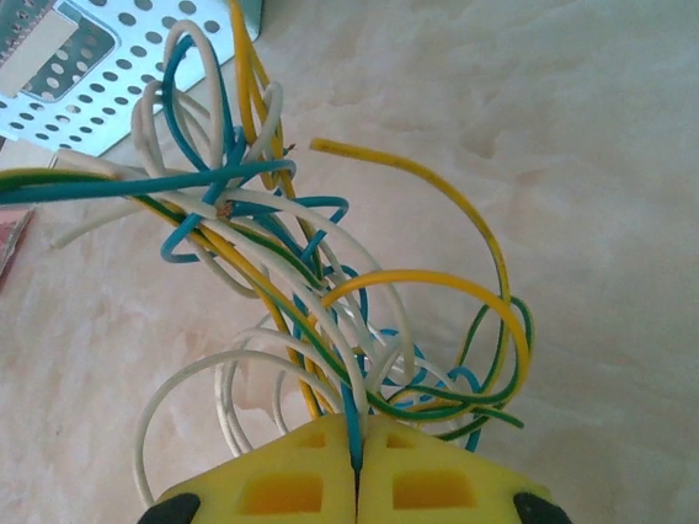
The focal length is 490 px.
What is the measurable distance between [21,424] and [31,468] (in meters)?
0.038

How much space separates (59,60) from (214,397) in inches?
8.27

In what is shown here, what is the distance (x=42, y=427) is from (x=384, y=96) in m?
0.256

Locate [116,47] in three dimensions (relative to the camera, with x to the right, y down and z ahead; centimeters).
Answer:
(-12.7, -11.7, 26.0)

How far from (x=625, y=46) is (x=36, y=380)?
341 mm

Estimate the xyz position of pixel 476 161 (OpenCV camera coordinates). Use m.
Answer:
(0.040, -0.031, 0.151)

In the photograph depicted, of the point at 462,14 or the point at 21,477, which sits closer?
the point at 462,14

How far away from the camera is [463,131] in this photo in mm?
159

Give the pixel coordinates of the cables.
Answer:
(325, 281)

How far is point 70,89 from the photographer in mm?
287

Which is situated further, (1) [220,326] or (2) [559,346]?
(1) [220,326]

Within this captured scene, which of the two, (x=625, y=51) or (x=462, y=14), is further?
(x=462, y=14)

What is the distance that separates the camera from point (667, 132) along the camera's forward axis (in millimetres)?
119

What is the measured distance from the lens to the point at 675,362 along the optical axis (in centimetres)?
10.2

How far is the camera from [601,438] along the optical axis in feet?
0.347

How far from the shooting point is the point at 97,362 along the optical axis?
0.255 metres

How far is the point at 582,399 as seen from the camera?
4.36 inches

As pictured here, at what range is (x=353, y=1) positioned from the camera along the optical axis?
0.224 m
